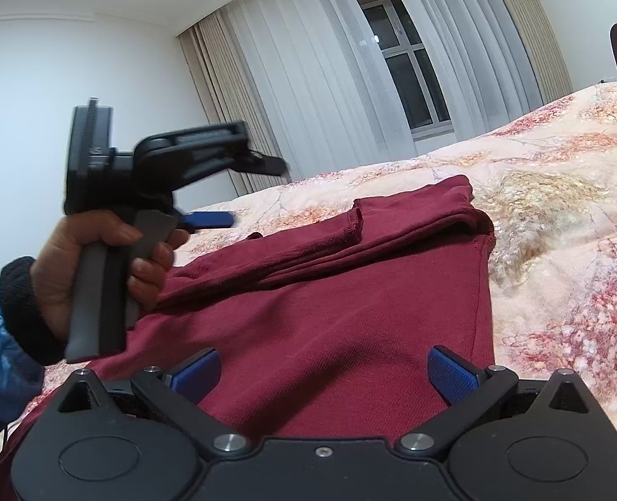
Answer this for the image: the floral bedspread near 577,244 closer to the camera than point 202,223? Yes or no? Yes
Say how far the floral bedspread near 577,244 is from point 151,38. A rough figure will do. Approximately 3226 mm
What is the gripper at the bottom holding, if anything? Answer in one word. Nothing
Distance from point 218,316 to point 202,223? A rough figure will do. Approximately 85 mm
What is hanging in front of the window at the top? It is a set of curtains.
What's nearer the camera in this picture, point 404,45 or point 218,316? Point 218,316
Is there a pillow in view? No, none is visible.
